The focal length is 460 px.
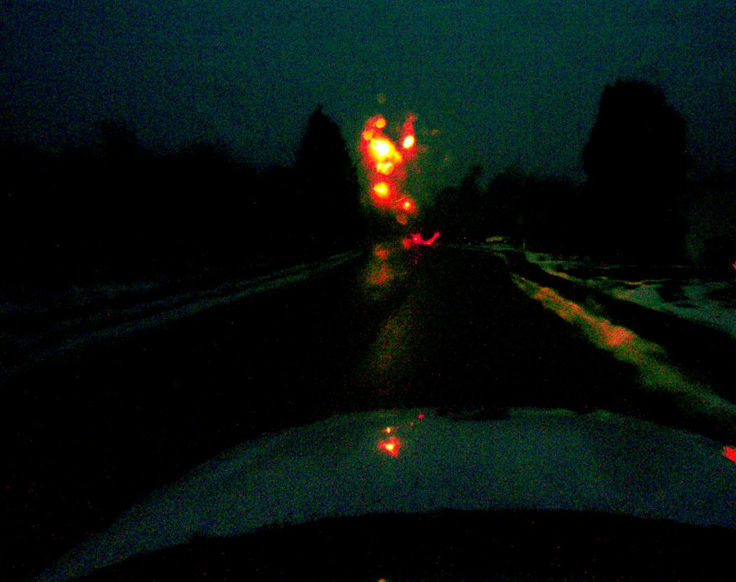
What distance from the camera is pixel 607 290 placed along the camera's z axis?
10.9 m

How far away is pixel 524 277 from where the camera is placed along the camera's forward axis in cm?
1392

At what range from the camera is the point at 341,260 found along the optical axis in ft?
81.9

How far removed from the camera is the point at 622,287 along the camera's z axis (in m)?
10.7

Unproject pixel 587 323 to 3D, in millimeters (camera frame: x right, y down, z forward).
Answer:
(3473, 548, 6911)

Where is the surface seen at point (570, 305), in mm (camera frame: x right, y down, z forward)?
(3857, 310, 8337)

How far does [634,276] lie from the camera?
39.9 feet

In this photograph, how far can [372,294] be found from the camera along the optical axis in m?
12.4

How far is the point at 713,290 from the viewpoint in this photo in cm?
795

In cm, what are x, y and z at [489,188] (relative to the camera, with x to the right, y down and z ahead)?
(1548, -1301, 5665)

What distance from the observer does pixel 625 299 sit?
957 centimetres

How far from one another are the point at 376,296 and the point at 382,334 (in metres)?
4.59

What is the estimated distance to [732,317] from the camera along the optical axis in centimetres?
648

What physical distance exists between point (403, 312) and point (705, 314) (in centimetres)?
558
